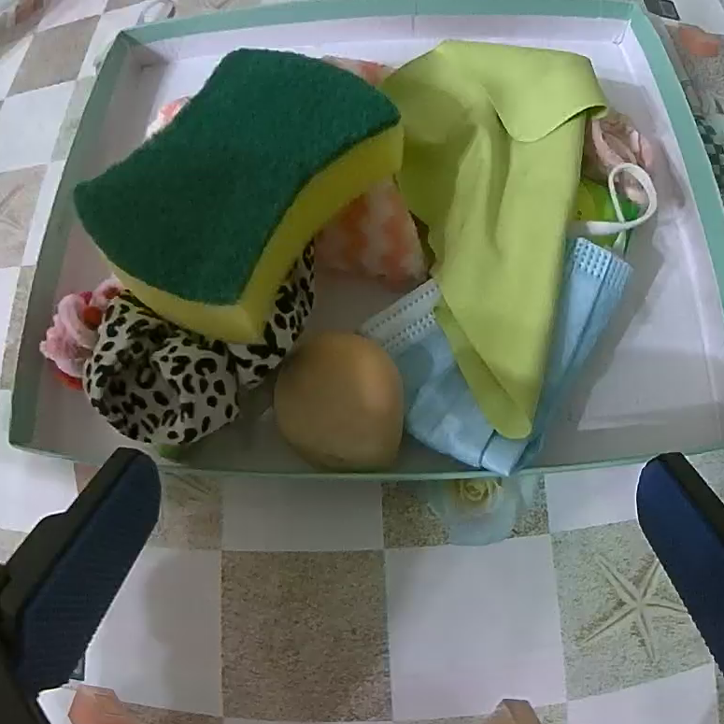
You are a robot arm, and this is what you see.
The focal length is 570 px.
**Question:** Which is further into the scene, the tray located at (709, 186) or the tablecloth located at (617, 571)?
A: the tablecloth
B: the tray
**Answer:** B

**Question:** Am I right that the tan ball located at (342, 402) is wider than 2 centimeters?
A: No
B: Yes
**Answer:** B

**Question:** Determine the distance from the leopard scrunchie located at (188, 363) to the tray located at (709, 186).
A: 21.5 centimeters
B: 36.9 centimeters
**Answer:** A

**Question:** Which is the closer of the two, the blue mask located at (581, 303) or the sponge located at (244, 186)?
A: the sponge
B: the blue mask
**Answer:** A

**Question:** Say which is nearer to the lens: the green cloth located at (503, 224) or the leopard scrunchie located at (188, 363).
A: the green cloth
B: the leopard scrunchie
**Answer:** B

